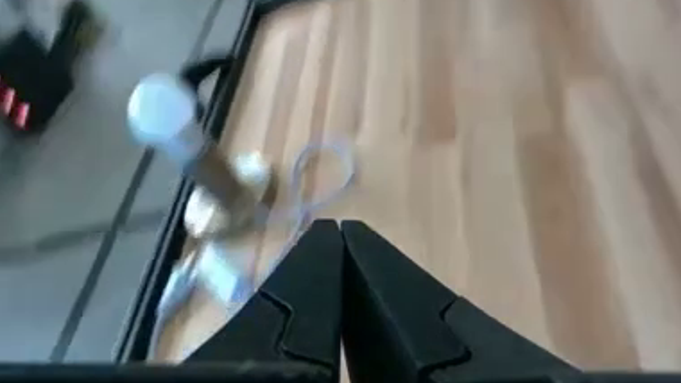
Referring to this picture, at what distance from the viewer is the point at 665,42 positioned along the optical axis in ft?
1.540

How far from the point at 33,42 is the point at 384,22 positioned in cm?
340.6

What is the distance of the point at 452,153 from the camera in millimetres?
495

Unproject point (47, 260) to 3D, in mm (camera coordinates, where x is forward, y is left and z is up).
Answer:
(2417, 1267, -300)

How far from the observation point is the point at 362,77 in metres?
0.630

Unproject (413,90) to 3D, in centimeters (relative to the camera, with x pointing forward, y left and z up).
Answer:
(57.6, -7.0, 10.0)

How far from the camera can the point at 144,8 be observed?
4.106 m

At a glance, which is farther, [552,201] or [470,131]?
[470,131]

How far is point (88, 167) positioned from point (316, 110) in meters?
2.536

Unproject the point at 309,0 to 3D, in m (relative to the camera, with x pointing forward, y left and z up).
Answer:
(0.822, 0.046, 0.275)

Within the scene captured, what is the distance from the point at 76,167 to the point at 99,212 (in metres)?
0.572

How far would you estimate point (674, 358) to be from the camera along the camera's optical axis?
0.324m

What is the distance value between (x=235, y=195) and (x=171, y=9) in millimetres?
3654

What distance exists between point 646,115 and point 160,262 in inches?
16.64

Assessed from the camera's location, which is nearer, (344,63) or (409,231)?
(409,231)

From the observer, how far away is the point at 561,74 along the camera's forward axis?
1.637 feet

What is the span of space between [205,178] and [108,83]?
3278 mm

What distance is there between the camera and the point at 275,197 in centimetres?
55.5

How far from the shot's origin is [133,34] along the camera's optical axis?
12.550 ft

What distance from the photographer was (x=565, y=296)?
37.1cm

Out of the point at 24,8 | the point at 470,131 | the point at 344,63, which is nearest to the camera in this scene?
the point at 470,131

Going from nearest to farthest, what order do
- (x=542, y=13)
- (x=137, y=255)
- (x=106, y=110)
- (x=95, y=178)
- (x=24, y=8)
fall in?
(x=542, y=13) → (x=137, y=255) → (x=95, y=178) → (x=106, y=110) → (x=24, y=8)

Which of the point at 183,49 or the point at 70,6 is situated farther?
the point at 70,6
